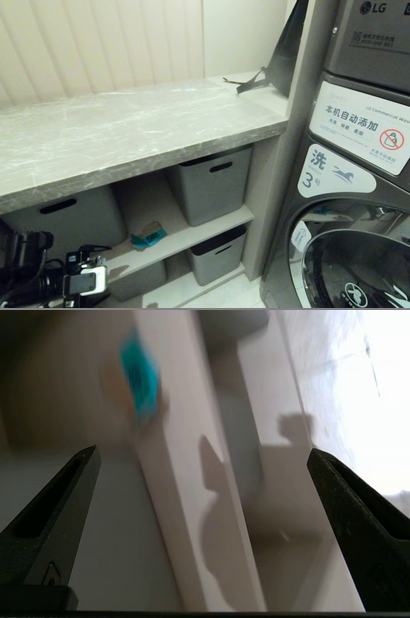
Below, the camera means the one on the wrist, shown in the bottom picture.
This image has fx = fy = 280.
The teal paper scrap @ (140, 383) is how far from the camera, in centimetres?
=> approx. 33.1 centimetres
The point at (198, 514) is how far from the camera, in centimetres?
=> approx. 32.0 centimetres
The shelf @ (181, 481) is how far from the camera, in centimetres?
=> approx. 32.5 centimetres
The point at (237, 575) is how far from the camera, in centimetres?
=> approx. 30.9 centimetres
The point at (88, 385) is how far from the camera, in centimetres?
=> approx. 37.4 centimetres
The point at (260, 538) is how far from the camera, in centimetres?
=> approx. 70.7 centimetres
